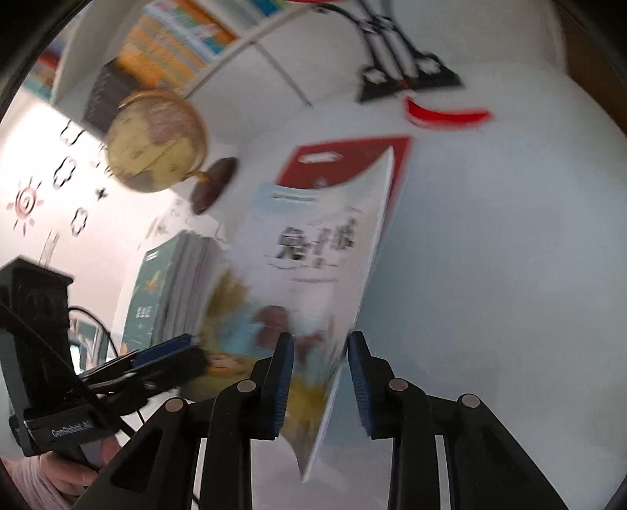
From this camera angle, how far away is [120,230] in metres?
1.192

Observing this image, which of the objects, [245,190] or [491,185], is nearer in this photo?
[491,185]

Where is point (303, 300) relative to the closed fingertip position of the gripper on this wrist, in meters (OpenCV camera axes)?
(-0.011, -0.021, 0.040)

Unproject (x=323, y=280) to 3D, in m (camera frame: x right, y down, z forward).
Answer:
(0.005, 0.001, 0.167)

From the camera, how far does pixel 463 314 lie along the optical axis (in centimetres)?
13.2

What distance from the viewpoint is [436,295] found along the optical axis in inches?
5.79

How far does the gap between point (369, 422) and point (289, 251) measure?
149 mm

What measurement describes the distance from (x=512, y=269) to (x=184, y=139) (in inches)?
17.04

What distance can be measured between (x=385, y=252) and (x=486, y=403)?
131 millimetres

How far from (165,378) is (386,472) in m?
0.149

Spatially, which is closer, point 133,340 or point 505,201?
point 505,201

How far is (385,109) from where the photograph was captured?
24.8 cm

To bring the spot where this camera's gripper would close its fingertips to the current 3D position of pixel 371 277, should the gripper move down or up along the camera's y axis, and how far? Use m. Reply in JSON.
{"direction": "up", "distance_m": 0.037}

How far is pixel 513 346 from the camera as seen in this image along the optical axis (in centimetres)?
10.6

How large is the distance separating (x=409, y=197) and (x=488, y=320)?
0.386 ft

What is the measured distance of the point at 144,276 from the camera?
345mm

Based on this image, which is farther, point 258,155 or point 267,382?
point 258,155

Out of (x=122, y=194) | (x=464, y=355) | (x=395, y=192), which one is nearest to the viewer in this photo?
(x=464, y=355)

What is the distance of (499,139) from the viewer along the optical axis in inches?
5.91

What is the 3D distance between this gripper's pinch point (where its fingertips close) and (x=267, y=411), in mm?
62

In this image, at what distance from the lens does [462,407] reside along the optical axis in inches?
2.37

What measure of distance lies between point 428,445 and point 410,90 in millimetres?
353

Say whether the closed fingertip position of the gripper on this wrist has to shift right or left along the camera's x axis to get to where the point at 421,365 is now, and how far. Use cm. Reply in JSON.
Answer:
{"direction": "right", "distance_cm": 6.5}

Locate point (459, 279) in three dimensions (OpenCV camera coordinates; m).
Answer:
(0.095, 0.001, 0.141)

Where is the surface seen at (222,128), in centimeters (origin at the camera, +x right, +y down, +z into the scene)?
(-20.3, -32.2, 41.7)

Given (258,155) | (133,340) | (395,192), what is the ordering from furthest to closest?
(258,155) > (133,340) > (395,192)

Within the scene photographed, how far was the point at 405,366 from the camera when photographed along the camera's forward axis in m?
0.140
